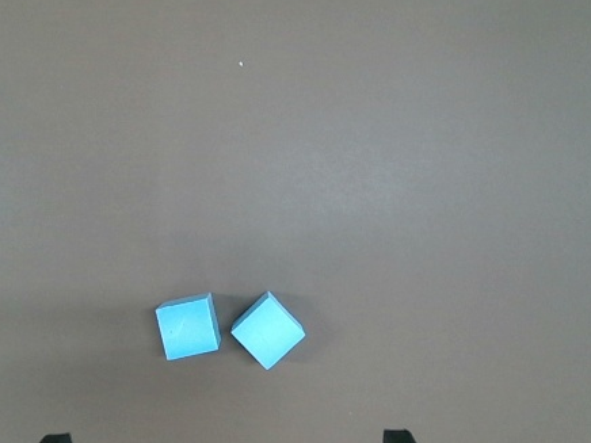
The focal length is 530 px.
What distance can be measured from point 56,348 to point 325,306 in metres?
0.339

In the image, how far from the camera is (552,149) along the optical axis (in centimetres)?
66.1

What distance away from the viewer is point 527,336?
0.658m

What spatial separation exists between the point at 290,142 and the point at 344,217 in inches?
4.41

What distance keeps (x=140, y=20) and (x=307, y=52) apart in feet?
0.672

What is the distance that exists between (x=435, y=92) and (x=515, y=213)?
0.177 meters

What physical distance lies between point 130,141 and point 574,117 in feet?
1.772

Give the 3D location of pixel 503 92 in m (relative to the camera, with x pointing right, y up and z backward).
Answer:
(0.251, 0.155, -0.659)

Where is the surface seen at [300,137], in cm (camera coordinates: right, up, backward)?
(0.5, 10.1, -64.5)

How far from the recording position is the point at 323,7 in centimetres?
64.7

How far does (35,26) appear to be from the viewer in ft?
2.058

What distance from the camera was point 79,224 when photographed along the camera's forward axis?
62.8cm

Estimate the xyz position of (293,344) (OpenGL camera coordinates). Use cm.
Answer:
(-0.3, -14.1, -59.2)

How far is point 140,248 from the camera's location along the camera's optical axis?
0.632 m

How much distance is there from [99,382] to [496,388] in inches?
19.47

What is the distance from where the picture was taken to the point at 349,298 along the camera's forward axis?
646mm

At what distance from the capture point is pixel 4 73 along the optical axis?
625 mm

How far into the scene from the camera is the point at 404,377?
64.9 centimetres
